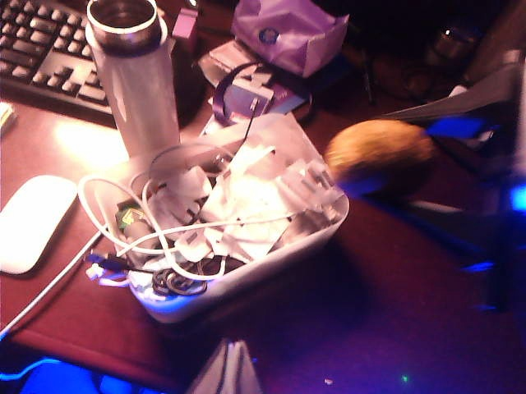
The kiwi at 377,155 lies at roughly 9.2 in from the camera.
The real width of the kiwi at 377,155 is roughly 2.8 in.
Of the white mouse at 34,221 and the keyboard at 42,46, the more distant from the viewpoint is the keyboard.
